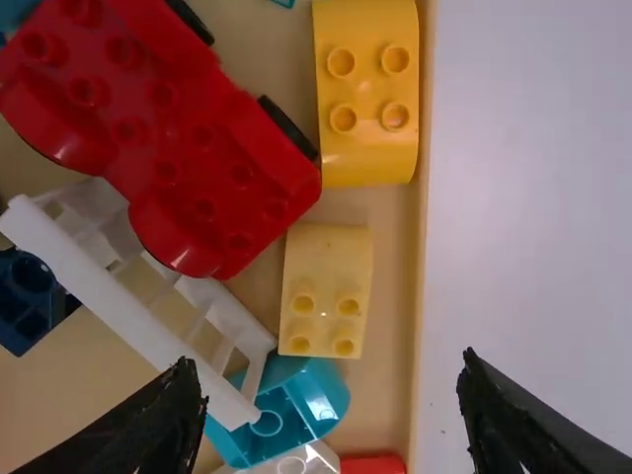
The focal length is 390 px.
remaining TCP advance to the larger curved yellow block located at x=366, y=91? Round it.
6 cm

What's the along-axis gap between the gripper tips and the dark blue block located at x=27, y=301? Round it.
3 cm

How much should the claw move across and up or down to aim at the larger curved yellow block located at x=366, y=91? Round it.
right by 1 cm and up by 6 cm

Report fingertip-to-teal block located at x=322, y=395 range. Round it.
6 cm

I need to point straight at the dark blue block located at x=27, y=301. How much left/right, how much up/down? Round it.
left by 10 cm and up by 0 cm

